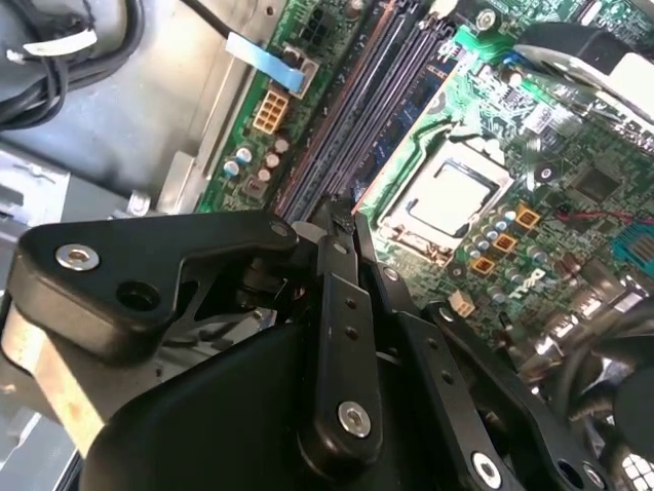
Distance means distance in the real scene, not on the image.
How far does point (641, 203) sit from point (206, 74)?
0.812ft

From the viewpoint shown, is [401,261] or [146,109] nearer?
[146,109]

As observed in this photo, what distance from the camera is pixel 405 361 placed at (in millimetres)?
89

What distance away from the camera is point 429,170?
0.693 feet

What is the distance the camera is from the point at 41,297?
0.208ft

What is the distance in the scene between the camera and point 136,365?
68 mm

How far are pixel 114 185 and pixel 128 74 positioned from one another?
0.213 feet

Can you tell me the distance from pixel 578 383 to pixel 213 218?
213 millimetres

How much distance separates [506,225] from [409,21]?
124 millimetres

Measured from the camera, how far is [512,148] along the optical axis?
0.21 meters

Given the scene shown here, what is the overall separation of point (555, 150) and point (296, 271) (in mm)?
171

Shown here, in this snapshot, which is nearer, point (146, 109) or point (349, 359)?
point (349, 359)

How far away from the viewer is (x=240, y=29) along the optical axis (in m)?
0.19

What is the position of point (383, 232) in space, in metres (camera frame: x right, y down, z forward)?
(0.033, -0.007, 0.234)

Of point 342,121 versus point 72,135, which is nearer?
point 342,121

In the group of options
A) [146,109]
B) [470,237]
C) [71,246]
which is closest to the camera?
[71,246]

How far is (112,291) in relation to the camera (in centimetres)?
6.7

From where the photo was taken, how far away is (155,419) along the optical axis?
55mm

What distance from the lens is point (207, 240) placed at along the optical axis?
0.294 ft

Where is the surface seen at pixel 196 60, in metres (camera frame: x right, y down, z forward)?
(-0.065, -0.092, 0.201)

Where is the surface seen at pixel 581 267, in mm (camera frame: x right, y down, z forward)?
(158, 14, 250)

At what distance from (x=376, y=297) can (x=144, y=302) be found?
0.06 meters

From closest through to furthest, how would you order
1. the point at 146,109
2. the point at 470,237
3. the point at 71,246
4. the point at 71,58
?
the point at 71,246 < the point at 71,58 < the point at 146,109 < the point at 470,237
